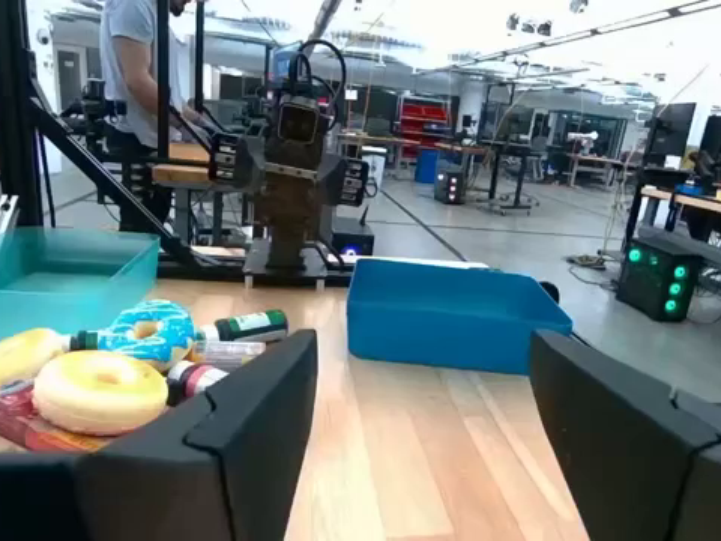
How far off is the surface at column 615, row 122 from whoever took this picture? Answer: I'd say 199.5 inches.
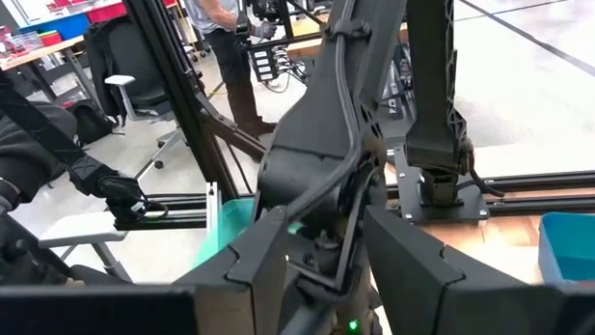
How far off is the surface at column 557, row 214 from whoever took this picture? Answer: I'd say 14.8 inches.
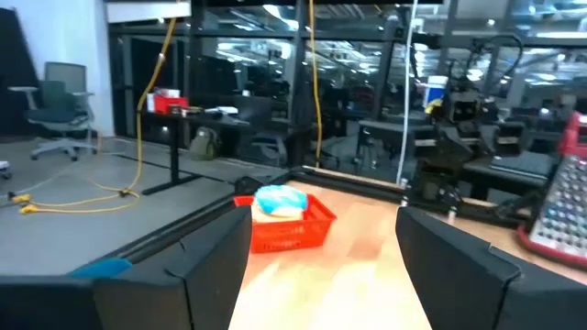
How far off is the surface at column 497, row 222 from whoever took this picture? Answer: I'd say 25.9 inches.
